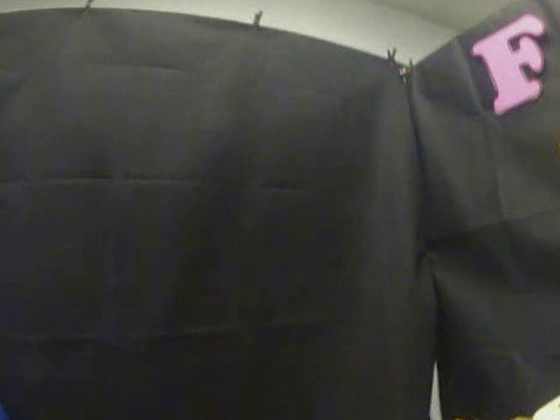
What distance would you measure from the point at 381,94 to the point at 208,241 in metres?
0.825

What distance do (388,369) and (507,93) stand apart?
3.012ft

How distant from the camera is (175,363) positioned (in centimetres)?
79.0

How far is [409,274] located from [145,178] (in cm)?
72.9

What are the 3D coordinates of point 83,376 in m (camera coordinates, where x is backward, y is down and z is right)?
(-0.727, 0.381, -0.454)

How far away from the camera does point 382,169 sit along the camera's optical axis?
1127 millimetres

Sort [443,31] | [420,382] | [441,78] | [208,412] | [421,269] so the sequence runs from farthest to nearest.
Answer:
[443,31] → [441,78] → [421,269] → [420,382] → [208,412]

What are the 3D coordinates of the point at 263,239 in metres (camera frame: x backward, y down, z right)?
(-0.947, 0.078, -0.040)

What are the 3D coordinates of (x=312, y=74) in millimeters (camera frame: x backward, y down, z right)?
(-1212, -498, 82)

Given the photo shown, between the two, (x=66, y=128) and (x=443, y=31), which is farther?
(x=443, y=31)

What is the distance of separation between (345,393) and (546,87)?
1.030 meters

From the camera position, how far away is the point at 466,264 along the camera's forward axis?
95.3 centimetres

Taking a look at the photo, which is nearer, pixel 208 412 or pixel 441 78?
pixel 208 412

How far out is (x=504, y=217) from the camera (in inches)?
34.55

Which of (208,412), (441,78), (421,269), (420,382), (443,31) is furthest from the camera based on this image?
(443,31)

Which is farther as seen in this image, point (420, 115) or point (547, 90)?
point (420, 115)

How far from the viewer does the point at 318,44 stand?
1.296 meters

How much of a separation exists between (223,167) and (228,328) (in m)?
0.437

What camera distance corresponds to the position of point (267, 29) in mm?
1235

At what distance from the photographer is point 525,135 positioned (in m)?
0.859

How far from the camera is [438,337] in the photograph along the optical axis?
972 mm

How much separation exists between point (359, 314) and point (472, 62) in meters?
0.946

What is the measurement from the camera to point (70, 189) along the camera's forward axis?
84.8cm
